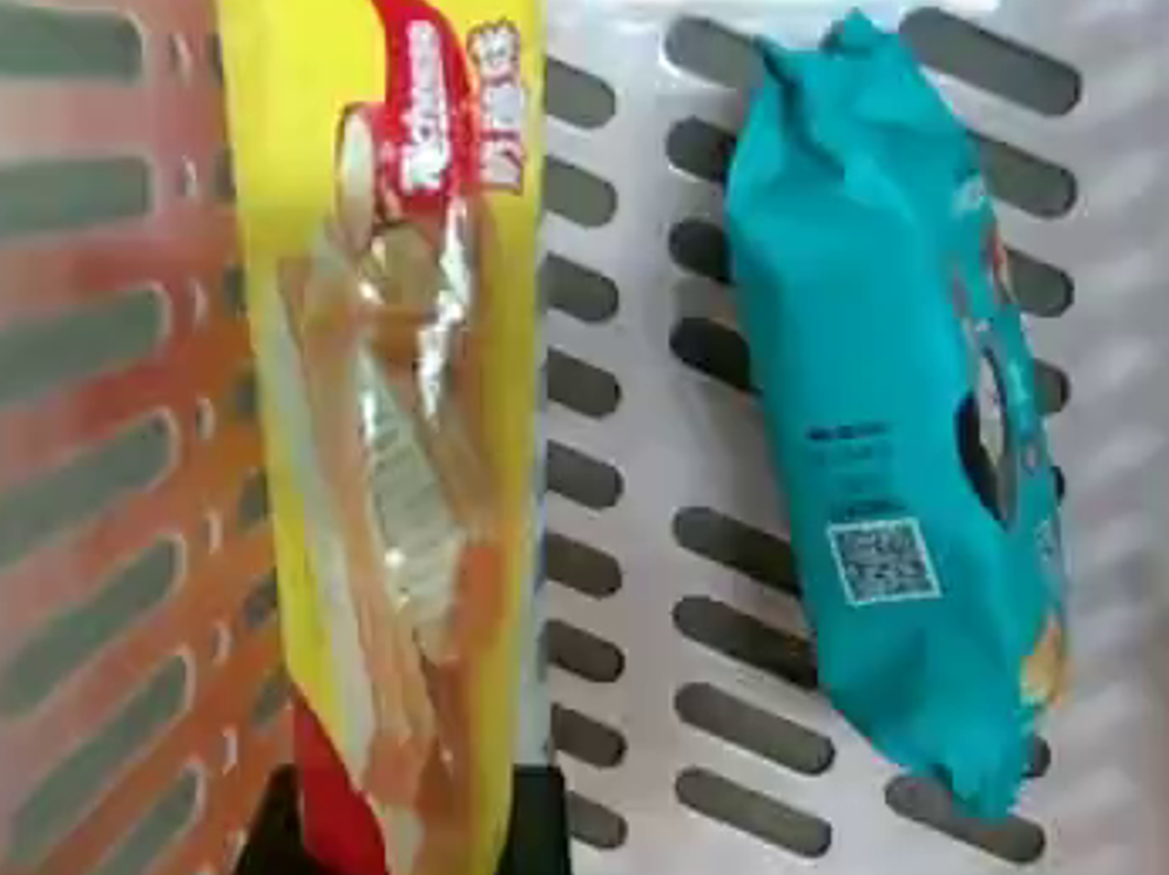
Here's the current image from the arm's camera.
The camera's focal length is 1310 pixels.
**Question:** Which is nearer to us in this shot, the teal packet at <907, 447> or the yellow packet at <386, 427>?
**Answer:** yellow packet

**Question:** I'm curious how long the teal packet at <907, 447> is. Report lengths in millimetres. A rough figure will do. Number only.
**Answer:** 125

